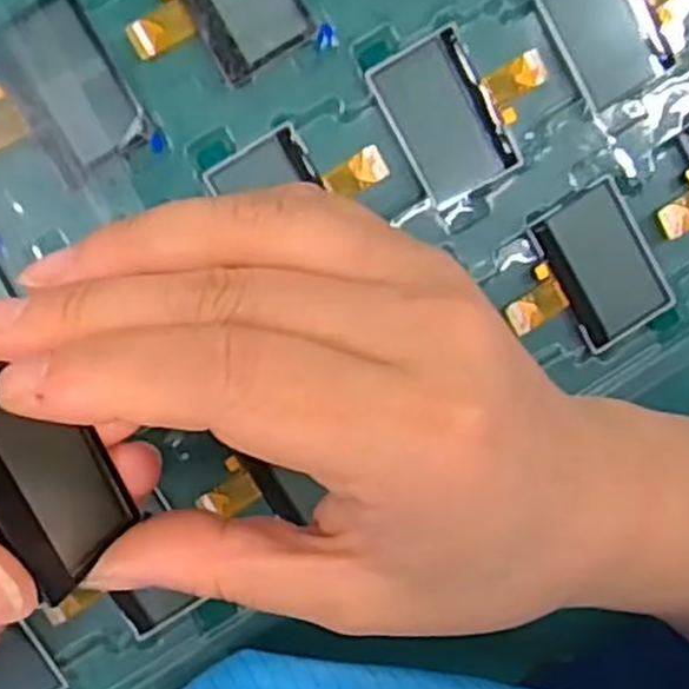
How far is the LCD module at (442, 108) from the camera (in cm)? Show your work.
Edges: (407, 48), (481, 188)
True size ~ 4.7 cm
Apparent size = sqrt((481 - 407)**2 + (188 - 48)**2) = 158 px
Focal length ~ 890 px
Distance from the camera = focal length * true size / apparent size = 890 * 4.7 / 158 = 26.5 cm
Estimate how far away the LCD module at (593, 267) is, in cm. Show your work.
Edges: (565, 199), (636, 331)
True size ~ 4.7 cm
Apparent size = sqrt((636 - 565)**2 + (331 - 199)**2) = 150 px
Distance from the camera = focal length * true size / apparent size = 890 * 4.7 / 150 = 27.9 cm
